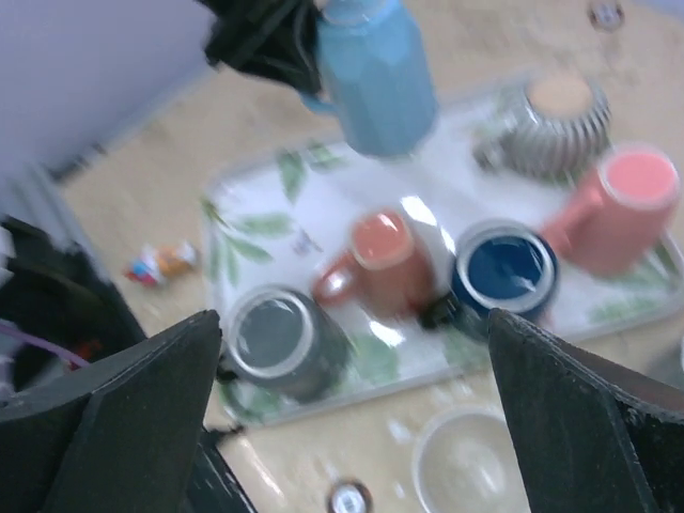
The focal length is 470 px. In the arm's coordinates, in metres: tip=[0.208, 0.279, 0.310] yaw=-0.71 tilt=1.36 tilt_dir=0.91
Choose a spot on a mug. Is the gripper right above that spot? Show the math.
Mug: at (377, 76)
Spot straight below the gripper: (422, 464)
Error right in the picture ≈ 0.000 m
Error up in the picture ≈ 0.236 m
Picture right, in the arm's axes = (cos(yaw), sin(yaw)) = (cos(-0.71), sin(-0.71)) = (0.758, -0.652)
Picture up, in the arm's axes = (-sin(yaw), cos(yaw)) = (0.652, 0.758)
Move = error right × picture right + error up × picture up = 0.000 × (0.758, -0.652) + 0.236 × (0.652, 0.758) = (0.154, 0.179) m
New position = tip + move = (0.208, 0.279) + (0.154, 0.179) = (0.362, 0.458) m
Length of the move = √(0.154² + 0.179²) = 0.236 m
Lined up (within 0.02 m)? 0.236 ≥ 0.02, so no
